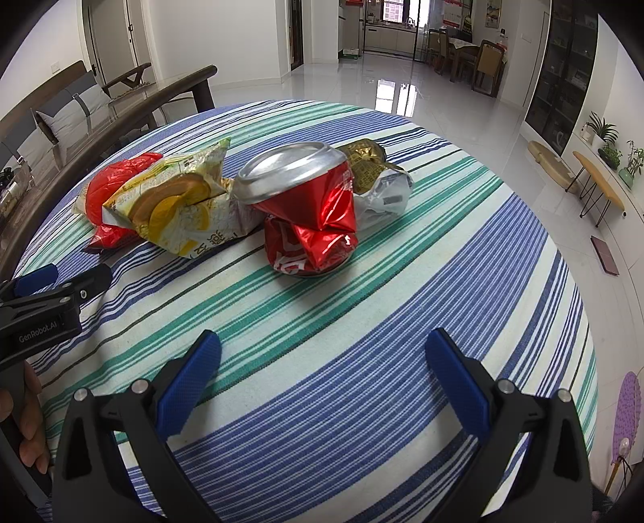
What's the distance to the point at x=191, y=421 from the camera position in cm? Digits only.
8.5
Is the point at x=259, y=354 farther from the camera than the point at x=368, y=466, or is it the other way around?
point at x=259, y=354
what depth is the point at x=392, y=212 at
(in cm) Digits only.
13.3
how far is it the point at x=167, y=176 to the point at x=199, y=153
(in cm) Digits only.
2.0
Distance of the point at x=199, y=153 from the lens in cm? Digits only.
10.5
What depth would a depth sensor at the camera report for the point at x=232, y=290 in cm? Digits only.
12.5
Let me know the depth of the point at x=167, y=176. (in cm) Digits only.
10.0
